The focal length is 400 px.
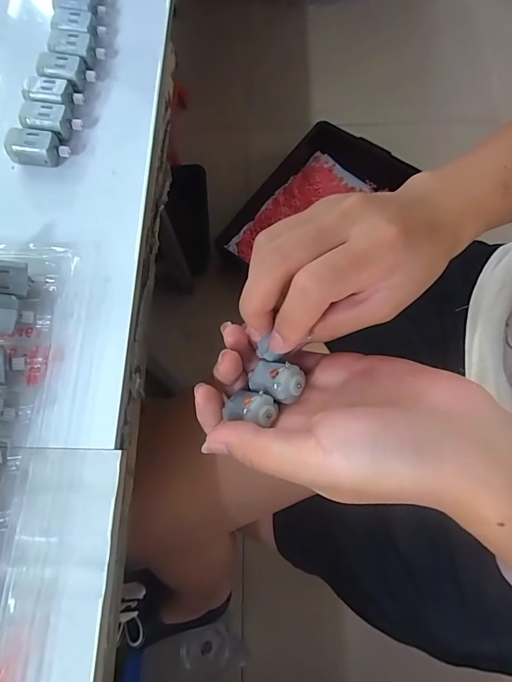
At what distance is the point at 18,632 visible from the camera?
0.17 m

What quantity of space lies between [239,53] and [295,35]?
0.25 m

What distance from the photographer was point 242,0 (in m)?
1.21

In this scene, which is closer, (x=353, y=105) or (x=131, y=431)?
(x=131, y=431)

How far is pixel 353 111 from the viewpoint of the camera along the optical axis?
5.819 ft

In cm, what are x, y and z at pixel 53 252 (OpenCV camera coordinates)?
(-10.6, -4.7, 20.4)

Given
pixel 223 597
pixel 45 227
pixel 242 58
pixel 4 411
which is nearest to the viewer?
pixel 4 411

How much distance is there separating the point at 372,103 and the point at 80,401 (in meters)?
2.04

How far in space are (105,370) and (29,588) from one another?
96 millimetres

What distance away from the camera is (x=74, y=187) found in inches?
8.98

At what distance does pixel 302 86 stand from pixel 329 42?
0.18 meters

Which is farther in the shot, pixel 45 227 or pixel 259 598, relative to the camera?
pixel 259 598

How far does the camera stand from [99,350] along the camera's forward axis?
0.671 feet

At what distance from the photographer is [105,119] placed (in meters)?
0.24

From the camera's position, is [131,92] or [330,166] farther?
[330,166]

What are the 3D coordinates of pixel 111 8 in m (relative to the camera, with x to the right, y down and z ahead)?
(-0.102, -0.235, 0.263)

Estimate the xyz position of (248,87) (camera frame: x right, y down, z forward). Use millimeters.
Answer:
(-31, -978, 1468)

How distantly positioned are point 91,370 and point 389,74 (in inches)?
79.83

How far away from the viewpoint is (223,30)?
1.24 meters

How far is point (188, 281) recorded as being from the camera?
1.03 meters

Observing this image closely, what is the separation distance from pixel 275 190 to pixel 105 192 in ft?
3.09

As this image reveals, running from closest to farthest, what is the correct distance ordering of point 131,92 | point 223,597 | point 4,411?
point 4,411 → point 131,92 → point 223,597

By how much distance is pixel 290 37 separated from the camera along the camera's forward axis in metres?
1.42
